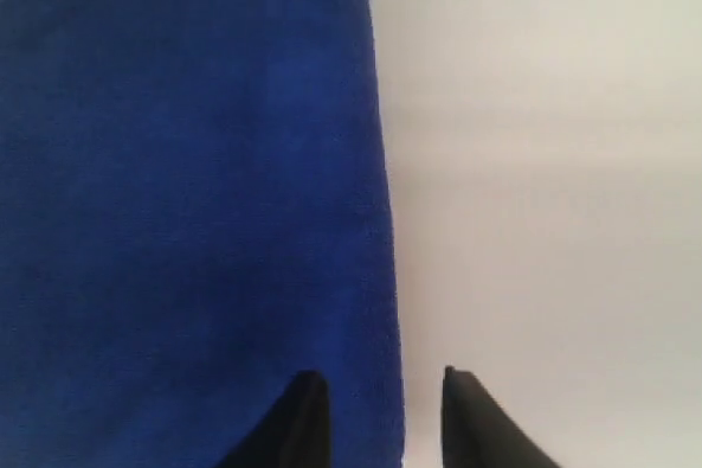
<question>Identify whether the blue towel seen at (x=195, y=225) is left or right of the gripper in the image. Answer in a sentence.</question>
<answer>To grasp the blue towel, the jaws have to slide left.</answer>
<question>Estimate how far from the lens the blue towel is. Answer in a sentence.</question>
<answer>The camera's distance to the blue towel comes out to 165 millimeters.</answer>
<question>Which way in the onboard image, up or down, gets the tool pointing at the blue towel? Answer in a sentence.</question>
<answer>In the wrist camera image, pointing straight at the blue towel requires the gripper to move up.</answer>
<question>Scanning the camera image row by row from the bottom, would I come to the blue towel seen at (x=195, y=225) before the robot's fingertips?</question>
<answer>No.</answer>
